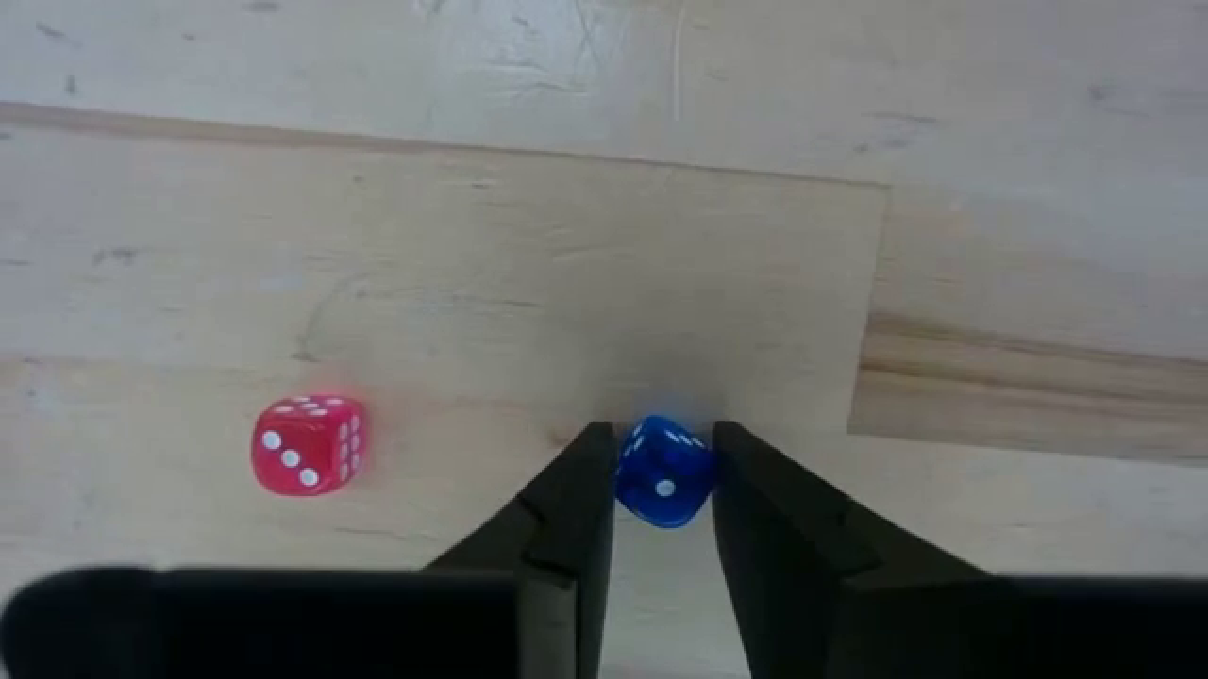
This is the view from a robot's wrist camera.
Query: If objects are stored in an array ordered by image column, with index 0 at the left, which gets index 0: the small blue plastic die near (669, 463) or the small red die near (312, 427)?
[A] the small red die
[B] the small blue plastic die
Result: A
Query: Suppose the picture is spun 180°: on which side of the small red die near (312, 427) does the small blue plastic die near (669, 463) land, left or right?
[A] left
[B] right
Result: A
